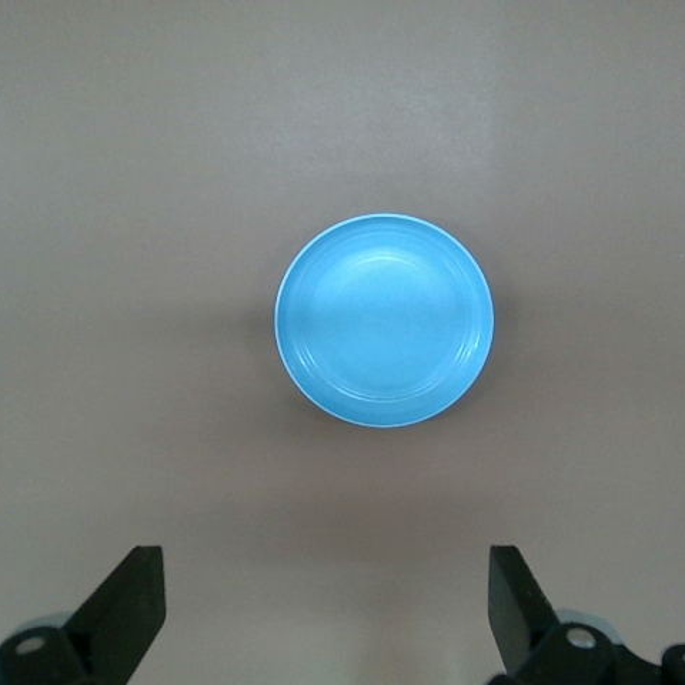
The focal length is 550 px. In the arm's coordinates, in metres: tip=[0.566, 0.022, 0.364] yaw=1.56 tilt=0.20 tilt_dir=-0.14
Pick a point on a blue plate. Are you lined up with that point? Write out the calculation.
Blue plate: pixel (383, 321)
Spot straight below the gripper: (360, 306)
Offset right in the image ~ 0.021 m
Offset up in the image ~ -0.015 m
Image right, in the arm's axes = (cos(yaw), sin(yaw)) = (cos(1.56), sin(1.56)) = (0.011, 1.000)
Image up, in the arm's axes = (-sin(yaw), cos(yaw)) = (-1.000, 0.011)
Move = offset right * image right + offset up * image up = 0.021 * (0.011, 1.000) + (-0.015) * (-1.000, 0.011) = (0.015, 0.021) m
New position = tip + move = (0.566, 0.022) + (0.015, 0.021) = (0.581, 0.043) m
Length of the move = sqrt(0.015**2 + 0.021**2) = 0.026 m
Lined up (within 0.02 m)? 0.026 >= 0.02, so no
